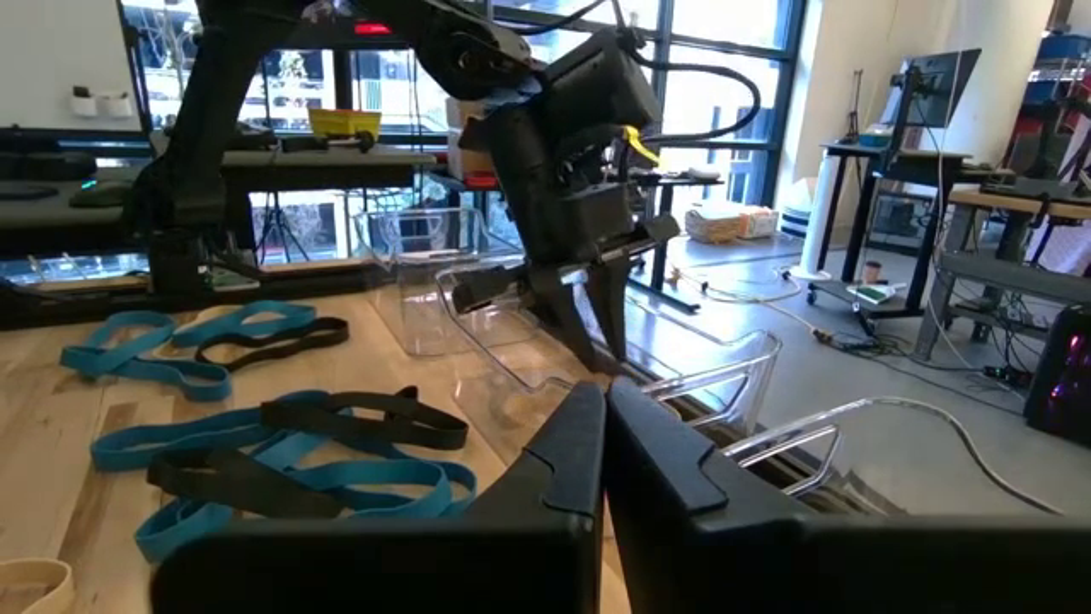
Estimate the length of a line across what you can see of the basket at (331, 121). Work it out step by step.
True span ≈ 15.7 cm
Opposite edges: (310, 122), (378, 124)
Apparent span = sqrt((378 - 310)^2 + (124 - 122)^2) = 68 px
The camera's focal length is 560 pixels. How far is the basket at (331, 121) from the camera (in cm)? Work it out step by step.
Distance from the camera = focal length * true span / apparent span = 560 * 15.7 / 68 = 129.3 cm
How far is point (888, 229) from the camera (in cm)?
462.4
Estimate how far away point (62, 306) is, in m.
0.59
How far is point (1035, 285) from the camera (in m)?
2.46
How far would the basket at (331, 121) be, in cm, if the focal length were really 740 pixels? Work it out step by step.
Distance from the camera = focal length * true span / apparent span = 740 * 15.7 / 68 = 170.9 cm
